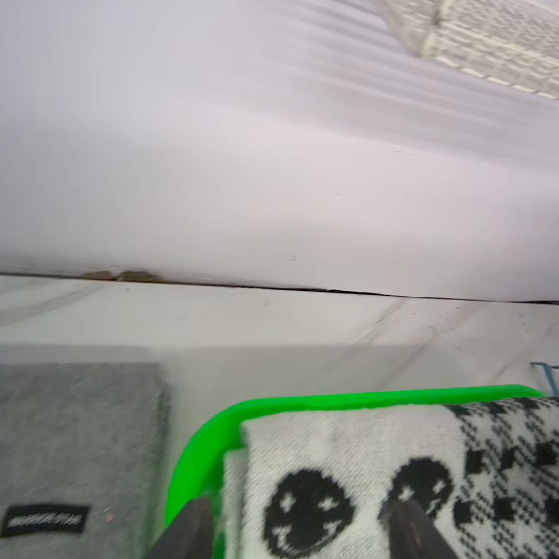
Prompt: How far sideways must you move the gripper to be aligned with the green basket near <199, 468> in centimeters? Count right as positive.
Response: -7.5

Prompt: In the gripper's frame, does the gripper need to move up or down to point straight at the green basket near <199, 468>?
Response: down

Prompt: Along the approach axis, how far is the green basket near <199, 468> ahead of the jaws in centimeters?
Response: 11.7

